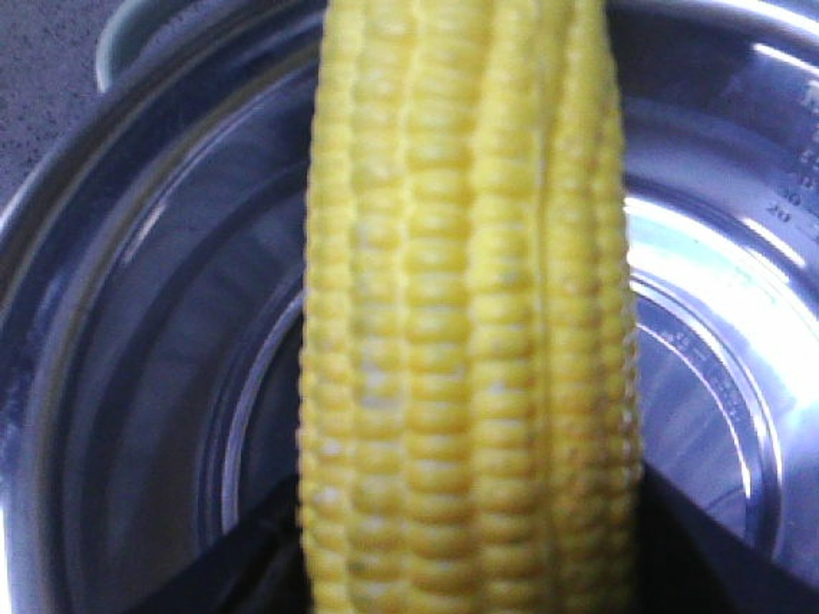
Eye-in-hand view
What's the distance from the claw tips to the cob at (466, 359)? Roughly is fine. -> 2 in
